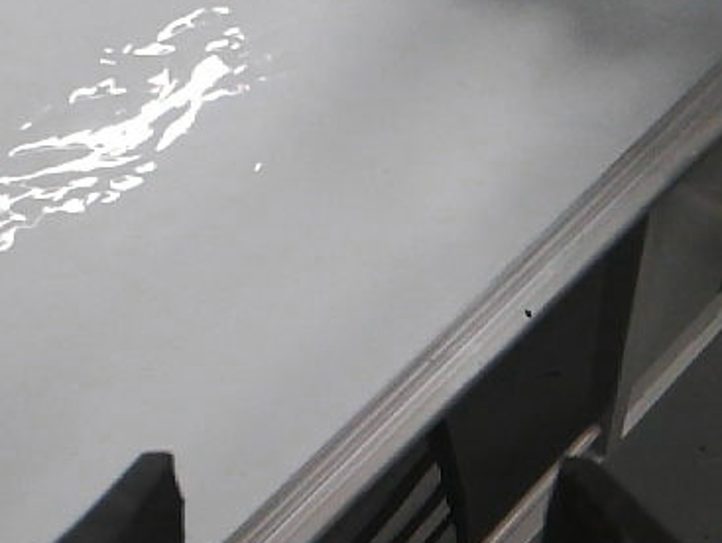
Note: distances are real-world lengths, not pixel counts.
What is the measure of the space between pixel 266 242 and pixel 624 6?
145 millimetres

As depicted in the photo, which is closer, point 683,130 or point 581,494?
point 581,494

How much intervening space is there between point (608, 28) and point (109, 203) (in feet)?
0.558

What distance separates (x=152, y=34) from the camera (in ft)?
0.842

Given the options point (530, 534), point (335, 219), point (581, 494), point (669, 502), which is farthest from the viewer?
point (669, 502)

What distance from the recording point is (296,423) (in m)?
0.275

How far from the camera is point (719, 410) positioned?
44.60 inches

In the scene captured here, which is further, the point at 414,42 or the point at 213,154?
the point at 414,42

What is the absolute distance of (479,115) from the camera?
294 mm

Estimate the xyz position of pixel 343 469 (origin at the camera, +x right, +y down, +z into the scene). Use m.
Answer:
(-0.005, 0.057, 0.279)

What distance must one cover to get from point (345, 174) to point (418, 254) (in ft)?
0.112

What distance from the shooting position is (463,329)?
11.66 inches

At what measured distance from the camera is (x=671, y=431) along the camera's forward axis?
1124mm

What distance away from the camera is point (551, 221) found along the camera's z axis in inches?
12.20

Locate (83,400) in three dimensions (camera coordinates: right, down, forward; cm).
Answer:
(-7.0, 3.3, 24.7)

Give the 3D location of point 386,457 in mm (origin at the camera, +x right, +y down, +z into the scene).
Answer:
(7, 54, 283)

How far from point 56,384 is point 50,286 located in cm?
2.5

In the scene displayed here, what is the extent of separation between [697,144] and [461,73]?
0.307 feet

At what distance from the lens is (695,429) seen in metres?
1.123

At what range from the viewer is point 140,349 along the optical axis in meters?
0.253

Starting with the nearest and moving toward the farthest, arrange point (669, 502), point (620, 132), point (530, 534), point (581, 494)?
point (581, 494)
point (620, 132)
point (530, 534)
point (669, 502)

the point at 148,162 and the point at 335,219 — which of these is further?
the point at 335,219

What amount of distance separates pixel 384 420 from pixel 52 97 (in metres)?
0.129
